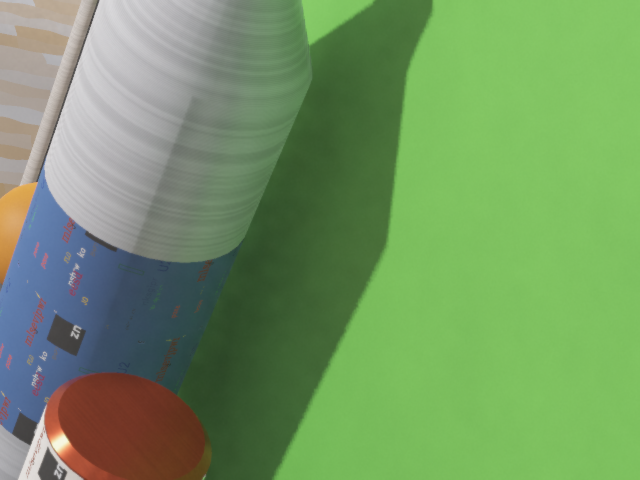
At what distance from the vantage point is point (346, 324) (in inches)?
29.24

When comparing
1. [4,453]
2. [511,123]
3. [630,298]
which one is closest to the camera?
[630,298]

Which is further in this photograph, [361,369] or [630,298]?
[361,369]

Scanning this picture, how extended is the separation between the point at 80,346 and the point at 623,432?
0.25 meters

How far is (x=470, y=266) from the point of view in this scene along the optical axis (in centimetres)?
67.3

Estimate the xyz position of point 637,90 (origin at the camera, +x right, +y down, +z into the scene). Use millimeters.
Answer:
(103, -49, 597)

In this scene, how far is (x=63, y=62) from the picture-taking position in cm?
196.4

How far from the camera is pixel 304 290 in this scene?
30.29 inches

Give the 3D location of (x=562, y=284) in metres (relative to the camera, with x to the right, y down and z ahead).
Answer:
(0.083, 0.015, 0.630)

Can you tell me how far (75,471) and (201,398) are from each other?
0.581ft

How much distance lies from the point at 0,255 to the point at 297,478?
8.31 inches

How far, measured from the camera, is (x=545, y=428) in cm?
63.8

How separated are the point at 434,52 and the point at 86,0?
1.27 metres

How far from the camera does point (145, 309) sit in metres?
0.74

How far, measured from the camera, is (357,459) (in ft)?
2.42

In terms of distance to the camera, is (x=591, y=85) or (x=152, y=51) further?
(x=152, y=51)

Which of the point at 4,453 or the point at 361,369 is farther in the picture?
the point at 4,453

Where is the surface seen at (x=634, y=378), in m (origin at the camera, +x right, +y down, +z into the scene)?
(0.103, 0.045, 0.600)

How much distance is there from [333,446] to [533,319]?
0.462 ft

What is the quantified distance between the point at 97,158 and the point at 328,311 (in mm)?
117

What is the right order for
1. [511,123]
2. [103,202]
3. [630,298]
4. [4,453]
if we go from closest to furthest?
[630,298]
[511,123]
[103,202]
[4,453]

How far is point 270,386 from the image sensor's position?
79.3 cm

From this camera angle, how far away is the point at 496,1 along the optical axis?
65.9 cm
